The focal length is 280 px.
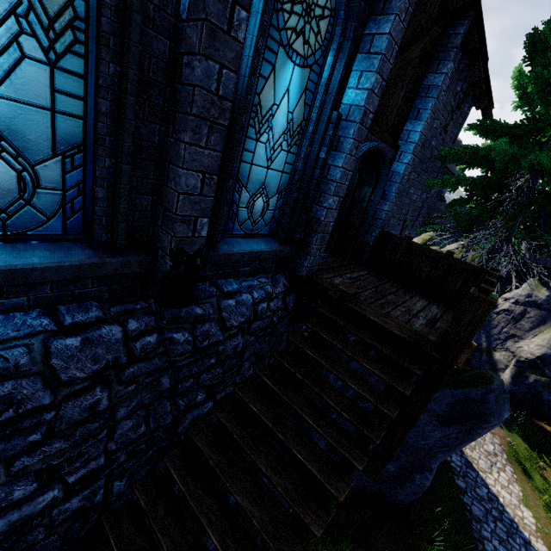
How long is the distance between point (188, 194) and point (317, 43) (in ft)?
9.78

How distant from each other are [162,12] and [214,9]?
0.50 m

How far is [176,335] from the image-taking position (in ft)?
11.7

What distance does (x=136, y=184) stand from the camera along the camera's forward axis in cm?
291

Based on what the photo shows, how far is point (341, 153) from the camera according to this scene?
480 centimetres

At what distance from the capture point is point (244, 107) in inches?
129

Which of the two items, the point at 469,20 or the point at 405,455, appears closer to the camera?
the point at 469,20

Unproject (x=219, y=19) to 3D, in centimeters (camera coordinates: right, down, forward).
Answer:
(-49, -221, 237)

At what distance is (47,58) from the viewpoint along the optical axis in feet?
6.91

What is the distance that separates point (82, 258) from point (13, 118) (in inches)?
47.6

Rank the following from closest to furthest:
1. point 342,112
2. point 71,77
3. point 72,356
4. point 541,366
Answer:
point 71,77 < point 72,356 < point 342,112 < point 541,366

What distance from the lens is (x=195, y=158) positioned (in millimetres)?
2793

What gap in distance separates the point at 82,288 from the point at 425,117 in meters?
7.68

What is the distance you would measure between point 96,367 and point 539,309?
88.0 feet

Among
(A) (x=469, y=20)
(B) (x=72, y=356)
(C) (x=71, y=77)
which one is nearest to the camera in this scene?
(C) (x=71, y=77)

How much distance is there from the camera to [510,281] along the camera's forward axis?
23.0m

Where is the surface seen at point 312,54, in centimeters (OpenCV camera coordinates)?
(52, -311, 388)

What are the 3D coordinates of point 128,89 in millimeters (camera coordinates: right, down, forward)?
(-1279, -1624, 2400)

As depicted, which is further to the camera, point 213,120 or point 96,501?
point 96,501

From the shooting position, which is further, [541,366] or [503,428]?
[541,366]

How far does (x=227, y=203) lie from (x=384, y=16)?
3.68 meters

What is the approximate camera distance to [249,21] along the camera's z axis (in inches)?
117

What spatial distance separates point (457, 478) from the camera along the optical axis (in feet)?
39.0
